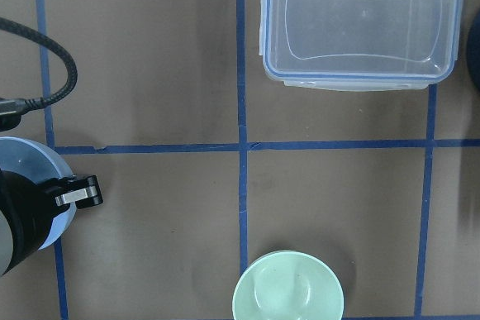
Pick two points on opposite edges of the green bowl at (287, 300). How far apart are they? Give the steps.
Real span ≈ 13.4 cm
Edges: (232, 303), (343, 303)
Apparent span = 343 - 232 = 111 px
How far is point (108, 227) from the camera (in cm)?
50.6
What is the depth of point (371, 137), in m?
0.487
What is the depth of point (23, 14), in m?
0.467
